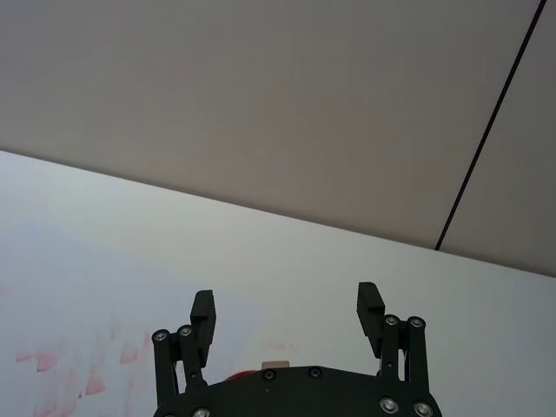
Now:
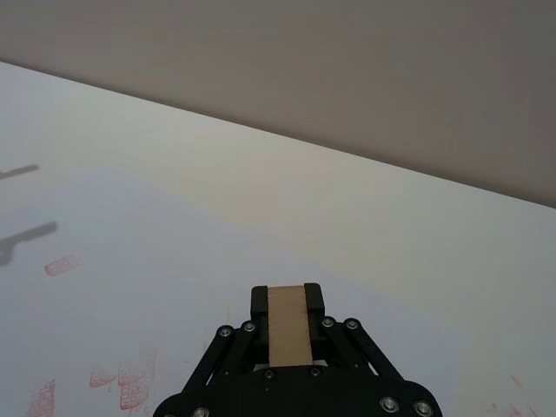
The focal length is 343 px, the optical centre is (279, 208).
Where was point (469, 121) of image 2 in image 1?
[293, 172]
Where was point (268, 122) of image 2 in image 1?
[161, 177]
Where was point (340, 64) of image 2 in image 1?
[206, 137]
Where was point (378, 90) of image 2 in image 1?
[233, 154]
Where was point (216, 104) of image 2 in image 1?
[120, 165]
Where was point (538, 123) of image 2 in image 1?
[330, 173]
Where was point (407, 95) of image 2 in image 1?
[253, 157]
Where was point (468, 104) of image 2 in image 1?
[290, 162]
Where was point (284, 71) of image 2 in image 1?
[168, 141]
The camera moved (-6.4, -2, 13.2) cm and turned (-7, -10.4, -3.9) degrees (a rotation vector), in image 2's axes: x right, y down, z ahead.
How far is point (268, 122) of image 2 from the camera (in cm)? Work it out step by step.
Match in image 1: (161, 177)
Lens distortion: small
Without the rotation = (161, 177) rotated by (7, 10.4, 3.9) degrees = (229, 131)
Parallax in x = 229 - 268 = -39 px
Pixels from centre = 229 - 279 = -50 px
Depth = (focal length * move right - pixels from centre * move ahead) / parallax = (343 * (-6.4) - (-50) * 13.2) / (-39) = (-2195.2 - (-660)) / (-39) = -1535.2 / (-39) = 39.4 cm
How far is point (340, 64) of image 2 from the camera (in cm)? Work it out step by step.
Match in image 1: (206, 137)
Lens distortion: small
Without the rotation = (206, 137) rotated by (7, 10.4, 3.9) degrees = (274, 91)
Parallax in x = 274 - 340 = -66 px
Pixels from centre = 274 - 279 = -5 px
Depth = (focal length * move right - pixels from centre * move ahead) / parallax = (343 * (-6.4) - (-5) * 13.2) / (-66) = (-2195.2 - (-66)) / (-66) = -2129.2 / (-66) = 32.3 cm
